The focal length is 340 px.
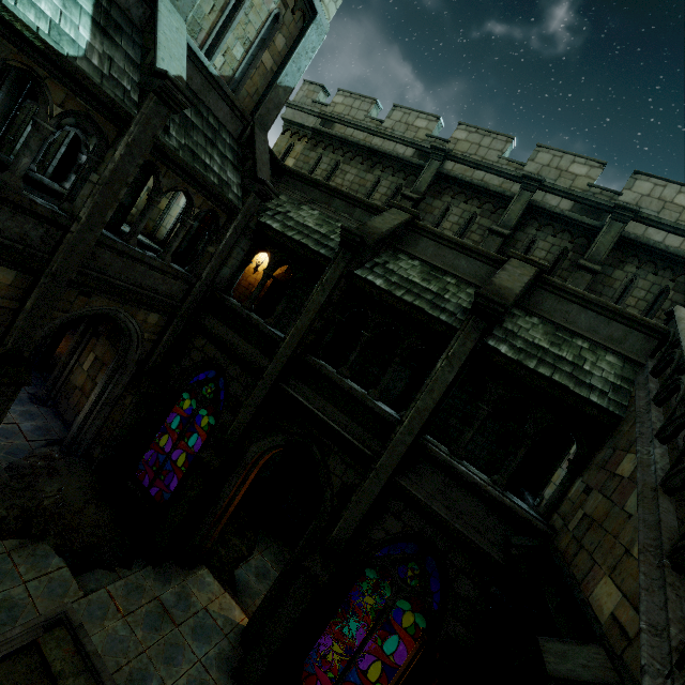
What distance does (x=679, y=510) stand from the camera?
13.4 ft

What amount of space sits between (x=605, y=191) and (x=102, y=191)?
1370cm

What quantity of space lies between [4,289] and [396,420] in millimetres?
8085

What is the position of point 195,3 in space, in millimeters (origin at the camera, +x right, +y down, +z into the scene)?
(-3156, -7263, 7344)

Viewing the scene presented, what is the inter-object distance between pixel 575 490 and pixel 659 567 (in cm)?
298

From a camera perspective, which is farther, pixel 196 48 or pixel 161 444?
pixel 161 444

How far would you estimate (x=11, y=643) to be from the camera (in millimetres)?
5770

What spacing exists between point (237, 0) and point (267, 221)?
5088 millimetres

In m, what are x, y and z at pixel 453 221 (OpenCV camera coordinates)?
(4.07, -4.46, 12.59)

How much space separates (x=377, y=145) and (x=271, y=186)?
22.9 feet

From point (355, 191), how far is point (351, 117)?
3.45 m

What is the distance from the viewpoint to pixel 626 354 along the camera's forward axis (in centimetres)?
721

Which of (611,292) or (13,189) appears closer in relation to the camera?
(13,189)

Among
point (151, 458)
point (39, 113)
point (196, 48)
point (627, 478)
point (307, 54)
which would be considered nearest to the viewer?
point (627, 478)

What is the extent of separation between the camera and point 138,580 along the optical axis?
7855mm

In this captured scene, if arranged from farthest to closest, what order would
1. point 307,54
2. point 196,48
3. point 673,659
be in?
1. point 307,54
2. point 196,48
3. point 673,659

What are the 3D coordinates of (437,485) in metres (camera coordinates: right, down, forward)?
(1.92, 2.90, 6.95)

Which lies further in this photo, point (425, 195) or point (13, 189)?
point (425, 195)

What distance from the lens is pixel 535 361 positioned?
275 inches

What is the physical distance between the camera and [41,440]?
379 inches

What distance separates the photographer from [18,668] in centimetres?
565

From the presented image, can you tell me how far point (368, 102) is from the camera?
48.0ft

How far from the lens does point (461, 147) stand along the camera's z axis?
1276 cm
